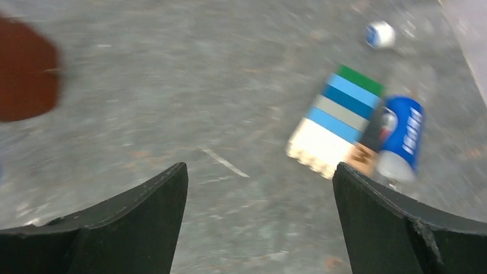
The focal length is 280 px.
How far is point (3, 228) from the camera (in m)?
0.30
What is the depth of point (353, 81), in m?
0.36
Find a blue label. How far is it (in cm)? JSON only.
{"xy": [403, 110], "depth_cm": 31.5}
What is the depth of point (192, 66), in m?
0.40
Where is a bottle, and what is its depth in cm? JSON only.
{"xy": [415, 32], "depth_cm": 44.5}
